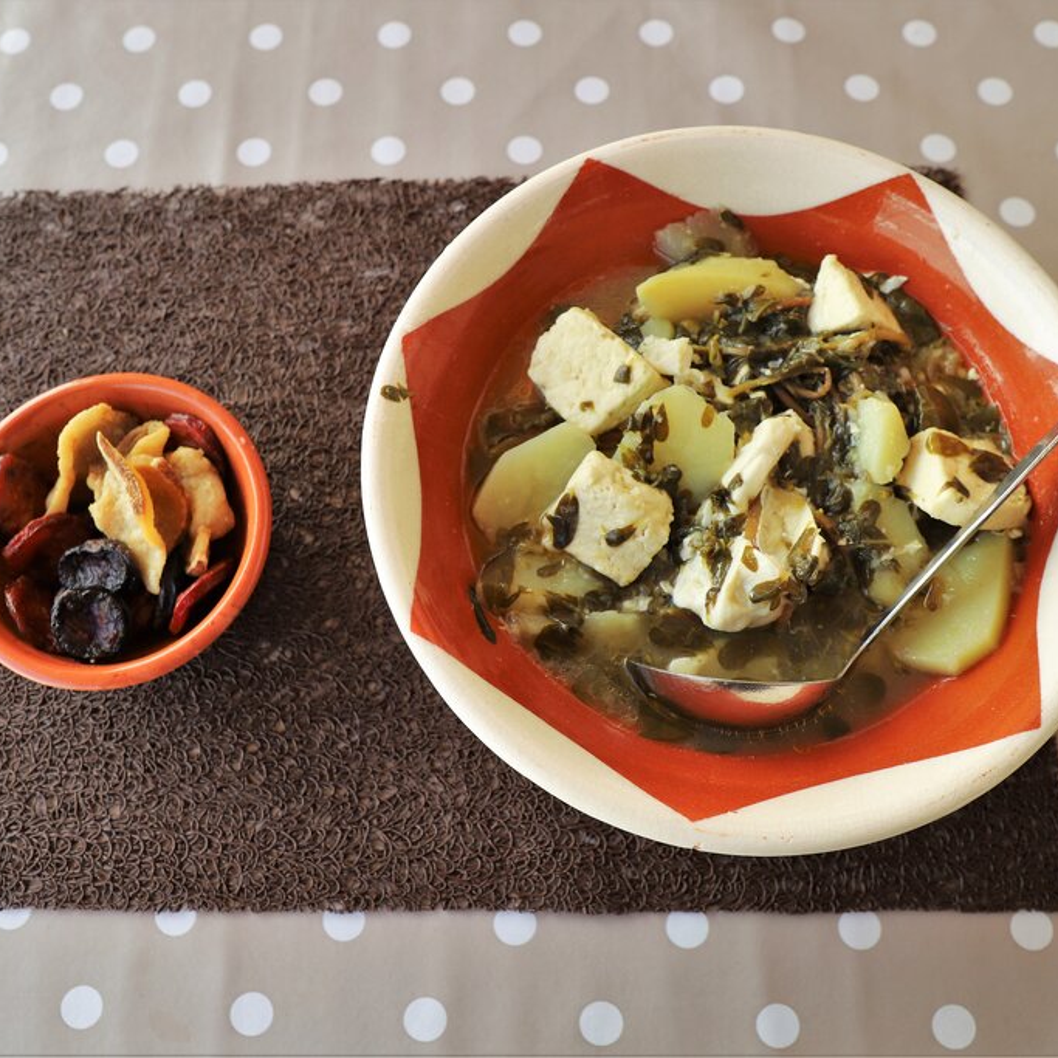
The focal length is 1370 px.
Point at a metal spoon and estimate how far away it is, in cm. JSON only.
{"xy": [812, 691], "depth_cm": 42.8}
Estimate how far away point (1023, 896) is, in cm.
46.6
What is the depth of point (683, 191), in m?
0.465
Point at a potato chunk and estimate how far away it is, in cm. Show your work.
Pixel: (711, 285)
Opposite edges: (638, 296), (798, 279)
Size in the image = √((798 - 638)² + (296 - 279)²) = 161 px
Actual size ≈ 5.4 cm
Distance from the camera = focal length · actual size / size in the image = 1370 · 5.4 / 161 = 46.0 cm
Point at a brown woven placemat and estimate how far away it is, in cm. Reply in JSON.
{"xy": [309, 646], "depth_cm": 49.6}
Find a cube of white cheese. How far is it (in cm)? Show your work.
Pixel: (755, 566)
Opposite edges: (697, 615), (814, 511)
Size in the image = √((814 - 697)² + (615 - 511)²) = 157 px
Actual size ≈ 4.9 cm
Distance from the camera = focal length · actual size / size in the image = 1370 · 4.9 / 157 = 42.8 cm
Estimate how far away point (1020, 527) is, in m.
0.438
